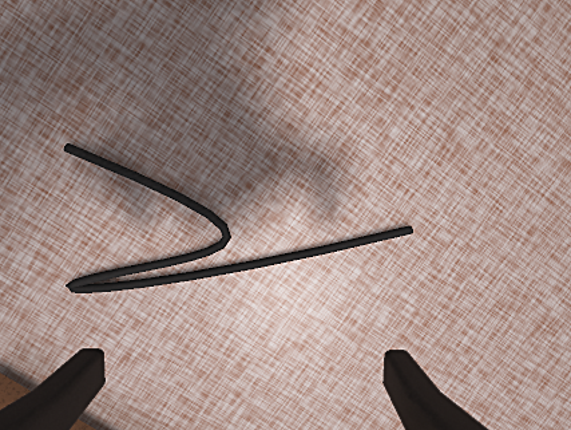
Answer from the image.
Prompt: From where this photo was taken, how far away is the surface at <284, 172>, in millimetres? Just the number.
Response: 200

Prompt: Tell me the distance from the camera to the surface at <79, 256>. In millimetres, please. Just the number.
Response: 200

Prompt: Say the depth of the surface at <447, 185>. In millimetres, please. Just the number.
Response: 208

